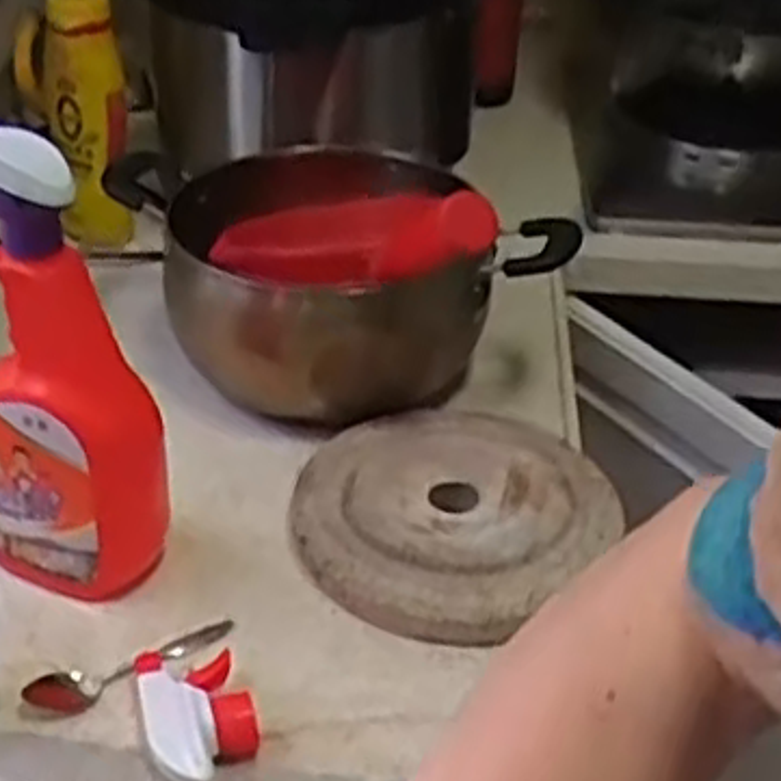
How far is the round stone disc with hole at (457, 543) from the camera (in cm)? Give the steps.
Edges: (289, 528), (624, 528)
Actual span across the line of sight ≈ 22.4 cm
Span in pixels = 624 - 289 = 335 px
Focal length ≈ 1230 px
Depth = focal length · actual span / span in pixels = 1230 · 22.4 / 335 = 82.2 cm
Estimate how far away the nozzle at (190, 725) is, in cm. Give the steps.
Edges: (209, 661), (209, 780)
Actual span across the line of sight ≈ 6.7 cm
Span in pixels = 780 - 661 = 119 px
Depth = focal length · actual span / span in pixels = 1230 · 6.7 / 119 = 69.3 cm
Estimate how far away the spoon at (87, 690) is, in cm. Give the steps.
Edges: (20, 695), (232, 630)
Actual span across the line of sight ≈ 12.9 cm
Span in pixels = √((232 - 20)² + (695 - 630)²) = 222 px
Depth = focal length · actual span / span in pixels = 1230 · 12.9 / 222 = 71.5 cm
